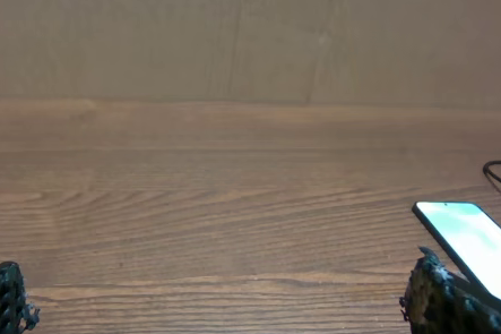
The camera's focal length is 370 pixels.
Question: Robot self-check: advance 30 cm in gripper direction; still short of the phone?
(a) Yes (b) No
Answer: b

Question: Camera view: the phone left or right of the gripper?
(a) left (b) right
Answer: b

